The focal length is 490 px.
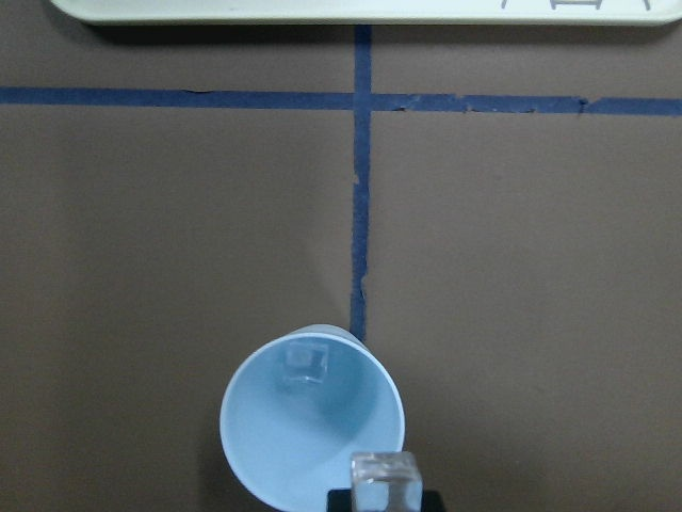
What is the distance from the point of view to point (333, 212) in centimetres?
28.5

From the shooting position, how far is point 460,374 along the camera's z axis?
28.8cm

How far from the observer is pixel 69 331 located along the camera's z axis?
28.8cm

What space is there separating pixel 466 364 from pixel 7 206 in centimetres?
28.2

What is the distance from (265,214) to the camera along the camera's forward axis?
28.6cm

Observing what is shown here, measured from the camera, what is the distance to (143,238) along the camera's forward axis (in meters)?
0.286

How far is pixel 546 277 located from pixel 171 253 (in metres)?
0.218

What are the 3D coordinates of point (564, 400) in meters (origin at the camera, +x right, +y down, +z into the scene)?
(0.130, 0.085, 0.288)

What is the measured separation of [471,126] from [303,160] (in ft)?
0.324

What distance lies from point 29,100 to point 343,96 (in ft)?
0.597

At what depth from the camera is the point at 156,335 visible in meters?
0.288

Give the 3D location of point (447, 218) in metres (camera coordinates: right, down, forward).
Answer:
(0.061, -0.021, 0.285)

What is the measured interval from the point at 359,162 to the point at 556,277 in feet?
0.434

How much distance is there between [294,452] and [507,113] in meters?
0.219

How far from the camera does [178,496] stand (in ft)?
0.953

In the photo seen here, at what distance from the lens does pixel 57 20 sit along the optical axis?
0.283 meters

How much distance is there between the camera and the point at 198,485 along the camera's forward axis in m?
0.290

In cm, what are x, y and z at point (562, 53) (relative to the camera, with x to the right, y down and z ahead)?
(12.6, -11.5, 28.2)
